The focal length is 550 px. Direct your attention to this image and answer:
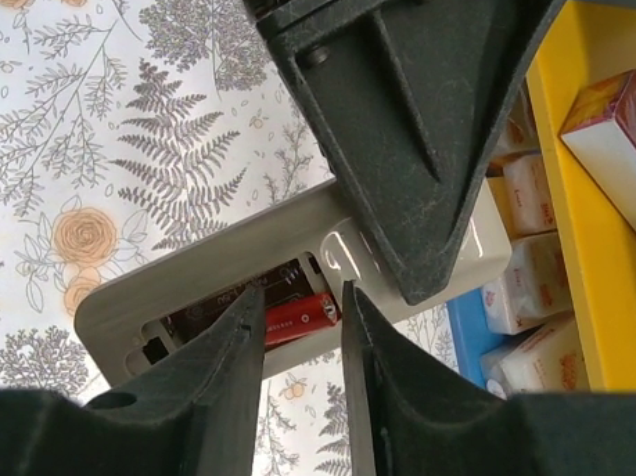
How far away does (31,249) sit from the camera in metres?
0.341

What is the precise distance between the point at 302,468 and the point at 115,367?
0.290 m

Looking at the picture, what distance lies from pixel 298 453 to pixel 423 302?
301mm

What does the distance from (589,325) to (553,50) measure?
0.666 ft

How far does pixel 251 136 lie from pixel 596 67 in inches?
10.93

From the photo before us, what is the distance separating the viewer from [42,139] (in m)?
0.353

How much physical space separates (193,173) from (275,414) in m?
0.190

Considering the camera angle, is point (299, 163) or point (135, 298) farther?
point (299, 163)

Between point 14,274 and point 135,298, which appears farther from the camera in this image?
point 14,274

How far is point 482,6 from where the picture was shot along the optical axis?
129 mm

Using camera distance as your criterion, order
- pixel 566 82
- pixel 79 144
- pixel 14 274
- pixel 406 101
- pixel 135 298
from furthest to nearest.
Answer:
pixel 566 82, pixel 79 144, pixel 14 274, pixel 135 298, pixel 406 101

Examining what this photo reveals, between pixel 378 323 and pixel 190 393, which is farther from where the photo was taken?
pixel 378 323

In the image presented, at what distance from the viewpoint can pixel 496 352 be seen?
0.496 meters

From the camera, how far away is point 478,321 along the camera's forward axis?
507 millimetres

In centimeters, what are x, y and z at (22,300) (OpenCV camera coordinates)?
(-18.4, 3.9, 33.5)

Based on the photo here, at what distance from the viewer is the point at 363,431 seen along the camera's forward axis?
0.303ft

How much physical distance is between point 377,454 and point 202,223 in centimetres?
34.0

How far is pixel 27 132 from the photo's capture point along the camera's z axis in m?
0.349

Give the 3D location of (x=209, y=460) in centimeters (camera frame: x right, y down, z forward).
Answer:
(-1.3, 2.7, 6.6)

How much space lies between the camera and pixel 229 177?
1.362 ft

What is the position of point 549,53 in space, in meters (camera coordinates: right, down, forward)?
(0.171, -0.136, 0.400)

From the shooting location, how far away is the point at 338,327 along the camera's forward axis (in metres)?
0.164

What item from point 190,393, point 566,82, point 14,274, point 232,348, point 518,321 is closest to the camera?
point 190,393
